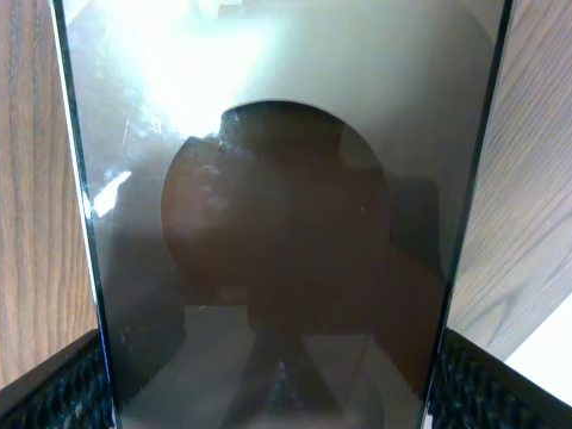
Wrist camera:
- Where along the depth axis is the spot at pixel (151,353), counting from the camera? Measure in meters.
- 0.084 meters
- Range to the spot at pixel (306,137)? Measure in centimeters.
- 7.7 centimeters
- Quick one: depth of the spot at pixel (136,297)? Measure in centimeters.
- 8.1 centimeters
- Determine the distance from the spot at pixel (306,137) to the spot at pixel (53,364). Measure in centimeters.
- 6.5 centimeters
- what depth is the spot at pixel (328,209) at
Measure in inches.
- 3.2 inches
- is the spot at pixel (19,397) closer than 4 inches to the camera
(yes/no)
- yes
